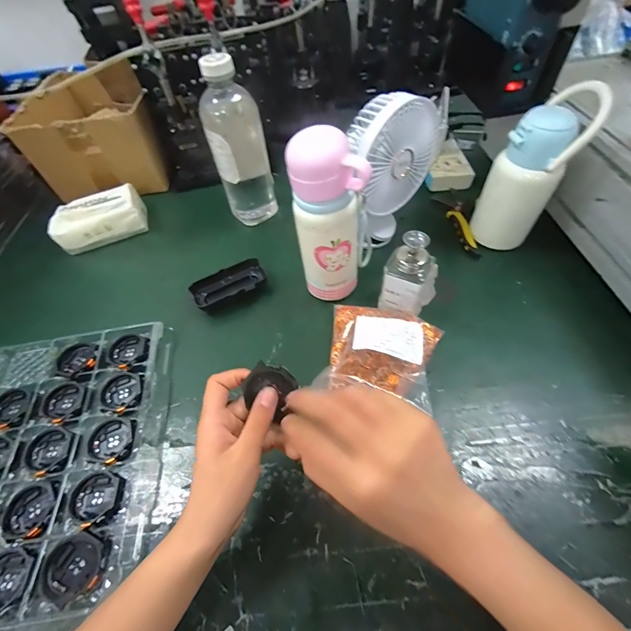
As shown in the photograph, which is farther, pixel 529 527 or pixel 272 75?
pixel 272 75

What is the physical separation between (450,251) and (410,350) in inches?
9.11

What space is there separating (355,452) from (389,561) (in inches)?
7.08

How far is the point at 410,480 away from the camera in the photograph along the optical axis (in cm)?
18.8

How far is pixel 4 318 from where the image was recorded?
532mm

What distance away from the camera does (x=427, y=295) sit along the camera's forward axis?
434 mm

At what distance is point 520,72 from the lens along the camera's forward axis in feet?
1.421

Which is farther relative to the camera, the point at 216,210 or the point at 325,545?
the point at 216,210

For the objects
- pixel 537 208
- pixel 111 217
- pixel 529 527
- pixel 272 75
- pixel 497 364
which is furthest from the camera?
pixel 272 75

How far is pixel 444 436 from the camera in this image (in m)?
0.347

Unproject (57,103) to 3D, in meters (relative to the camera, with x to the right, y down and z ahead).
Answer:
(-0.495, -0.406, 0.617)

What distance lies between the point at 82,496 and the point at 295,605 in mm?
241

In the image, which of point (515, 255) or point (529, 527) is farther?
point (515, 255)

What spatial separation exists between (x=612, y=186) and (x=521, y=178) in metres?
0.101

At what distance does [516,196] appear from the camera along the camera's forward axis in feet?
1.435

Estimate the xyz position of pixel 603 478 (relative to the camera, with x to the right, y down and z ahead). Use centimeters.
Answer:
(28.2, 15.9, 31.5)

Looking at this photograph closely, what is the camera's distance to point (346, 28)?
69.8 centimetres

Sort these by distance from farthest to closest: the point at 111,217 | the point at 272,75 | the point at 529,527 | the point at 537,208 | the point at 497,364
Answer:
the point at 272,75
the point at 111,217
the point at 537,208
the point at 497,364
the point at 529,527

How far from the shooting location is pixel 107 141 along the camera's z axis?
0.580 m

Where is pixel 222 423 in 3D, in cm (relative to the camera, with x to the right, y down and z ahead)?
(-7.6, 8.8, 26.3)

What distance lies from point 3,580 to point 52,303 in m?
0.404

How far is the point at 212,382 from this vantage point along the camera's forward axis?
280 mm

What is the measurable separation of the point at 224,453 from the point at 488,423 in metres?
0.279
